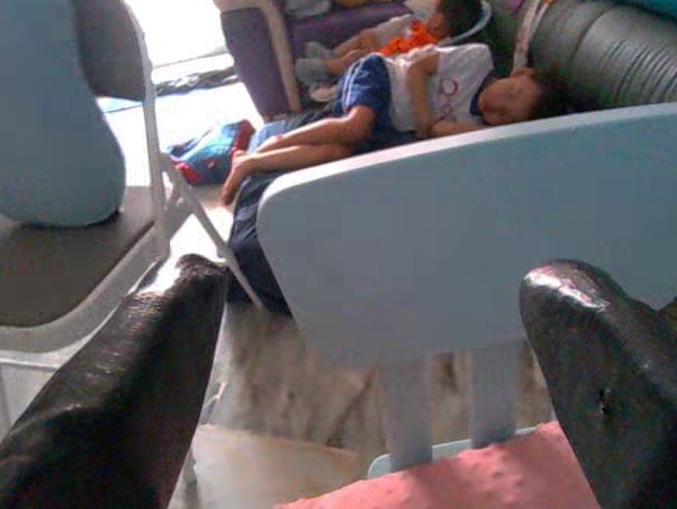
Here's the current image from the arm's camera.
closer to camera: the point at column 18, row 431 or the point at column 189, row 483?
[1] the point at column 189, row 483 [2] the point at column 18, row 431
2
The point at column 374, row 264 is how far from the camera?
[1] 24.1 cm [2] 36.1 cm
2
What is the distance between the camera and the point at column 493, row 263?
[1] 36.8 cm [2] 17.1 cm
1
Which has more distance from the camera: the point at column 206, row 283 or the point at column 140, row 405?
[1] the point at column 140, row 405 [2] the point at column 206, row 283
2
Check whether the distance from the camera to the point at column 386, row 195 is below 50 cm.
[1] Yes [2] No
1
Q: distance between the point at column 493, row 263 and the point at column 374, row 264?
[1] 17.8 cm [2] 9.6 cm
2
